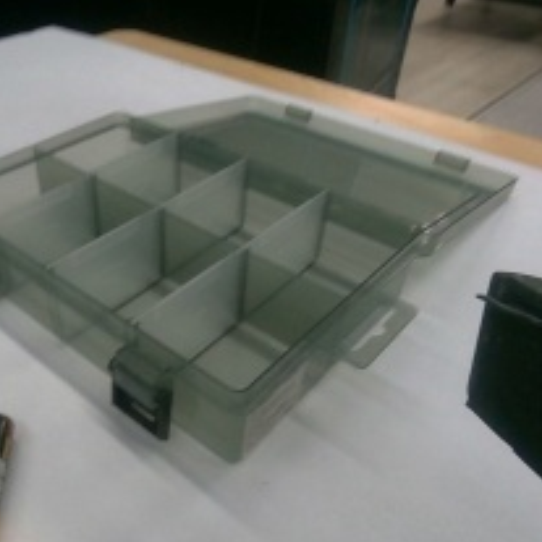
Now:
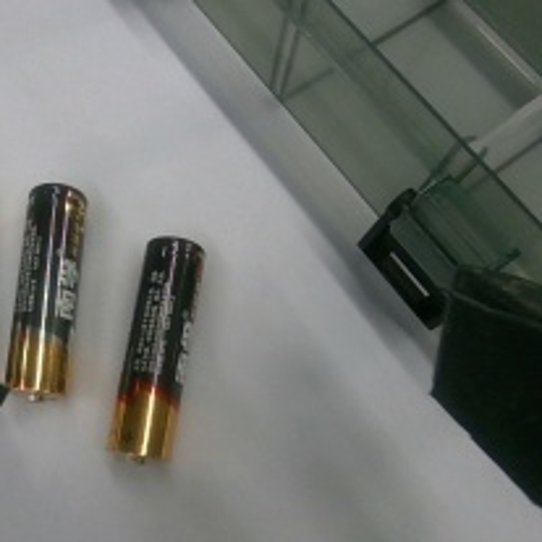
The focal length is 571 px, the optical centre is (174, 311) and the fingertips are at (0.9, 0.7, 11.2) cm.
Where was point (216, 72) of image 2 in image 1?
[26, 334]
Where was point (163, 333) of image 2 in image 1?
out of view
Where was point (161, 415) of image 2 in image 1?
out of view
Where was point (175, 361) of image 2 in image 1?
out of view
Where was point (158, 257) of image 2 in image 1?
out of view
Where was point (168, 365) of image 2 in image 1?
out of view
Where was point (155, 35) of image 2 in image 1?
out of view
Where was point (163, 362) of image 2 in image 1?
out of view
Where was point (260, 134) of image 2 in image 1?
[54, 361]
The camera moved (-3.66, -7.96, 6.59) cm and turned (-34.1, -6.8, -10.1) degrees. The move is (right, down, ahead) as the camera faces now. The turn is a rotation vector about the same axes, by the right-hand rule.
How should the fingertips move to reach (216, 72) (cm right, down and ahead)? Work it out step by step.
Match in image 1: (26, 334)
Lens distortion: small
Corrected for the turn = (26, 334) rotated by (34.1, 6.8, 10.1) degrees = (110, -64)
Shift in y = -64 - 72 = -136 px
Pixels from centre = -64 - 311 = -375 px
Depth = (focal length * move down - pixels from centre * move ahead) / shift = (571 * (-7.96) - (-375) * 6.59) / (-136) = (-4545.16 - (-2471.25)) / (-136) = -2073.91 / (-136) = 15.2 cm
Right of the camera = (x - centre x) * depth / focal length = (216 - 174) * 15.2 / 571 = 1.1 cm
Down from the camera = (y - centre y) * depth / focal length = (72 - 311) * 15.2 / 571 = -6.4 cm
From the fingertips = (right, down, depth) - fingertips = (1.1, -6.4, 15.2) - (0.9, 0.7, 11.2) = (0.2, -7.1, 4.0) cm
Would closing now pinch that exact spot? no
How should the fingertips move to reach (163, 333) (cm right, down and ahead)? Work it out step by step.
Match in image 1: out of view, so can't triangulate
Estimated depth ~ 12.5 cm
Right of the camera = (x - centre x) * depth / focal length = (163 - 174) * 12.5 / 571 = -0.2 cm
Down from the camera = (y - centre y) * depth / focal length = (333 - 311) * 12.5 / 571 = 0.5 cm
From the fingertips = (right, down, depth) - fingertips = (-0.2, 0.5, 12.5) - (0.9, 0.7, 11.2) = (-1.1, -0.2, 1.3) cm
Would closing now pinch that exact spot? maybe
